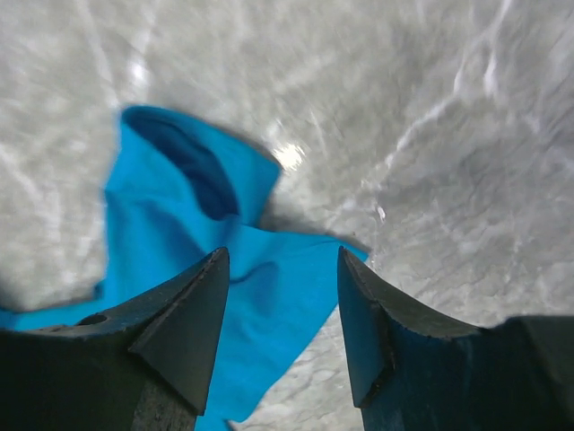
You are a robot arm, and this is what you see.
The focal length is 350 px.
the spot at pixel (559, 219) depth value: 18.7 cm.
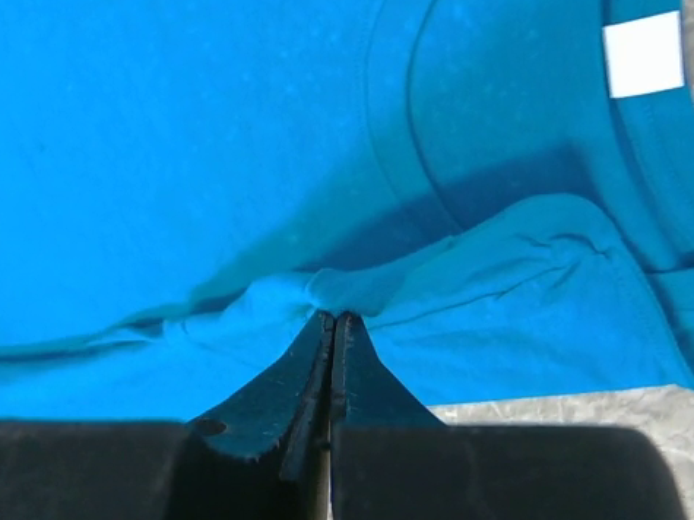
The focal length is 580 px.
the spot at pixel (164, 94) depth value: 26.4 cm.
